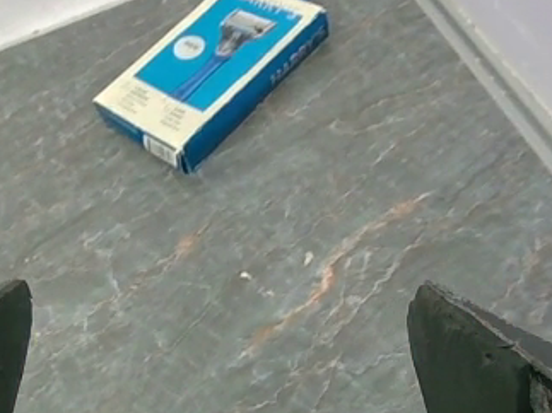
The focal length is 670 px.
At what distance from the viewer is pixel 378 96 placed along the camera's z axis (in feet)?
1.86

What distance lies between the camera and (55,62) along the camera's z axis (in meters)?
0.67

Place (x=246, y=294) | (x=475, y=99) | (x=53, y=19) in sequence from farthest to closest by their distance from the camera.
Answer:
(x=53, y=19), (x=475, y=99), (x=246, y=294)

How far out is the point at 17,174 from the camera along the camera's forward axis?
58.9 centimetres

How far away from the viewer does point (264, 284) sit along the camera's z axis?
0.48 m

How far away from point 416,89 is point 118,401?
0.34 m

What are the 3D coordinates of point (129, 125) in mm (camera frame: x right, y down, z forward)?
(-125, -69, 561)

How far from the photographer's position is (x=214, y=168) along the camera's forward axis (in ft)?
1.81

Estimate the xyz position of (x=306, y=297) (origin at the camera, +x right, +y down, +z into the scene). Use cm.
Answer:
(2.1, 6.4, 46.8)

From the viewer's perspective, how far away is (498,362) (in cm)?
10.6

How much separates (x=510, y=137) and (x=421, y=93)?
0.08 m

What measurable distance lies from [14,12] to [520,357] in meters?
0.73

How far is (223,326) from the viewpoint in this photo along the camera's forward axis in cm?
46.5

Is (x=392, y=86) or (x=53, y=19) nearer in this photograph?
(x=392, y=86)

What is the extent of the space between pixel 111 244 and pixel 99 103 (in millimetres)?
134

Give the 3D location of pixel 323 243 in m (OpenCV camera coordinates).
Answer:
(0.034, 0.027, 0.491)

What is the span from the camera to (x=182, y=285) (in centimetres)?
49.1

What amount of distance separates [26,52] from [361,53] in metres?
0.35

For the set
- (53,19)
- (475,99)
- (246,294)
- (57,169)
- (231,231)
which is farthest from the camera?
(53,19)

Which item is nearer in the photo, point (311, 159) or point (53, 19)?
point (311, 159)

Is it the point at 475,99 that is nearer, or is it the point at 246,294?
the point at 246,294

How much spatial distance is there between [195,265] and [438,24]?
307 mm

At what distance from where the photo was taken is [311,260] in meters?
0.48
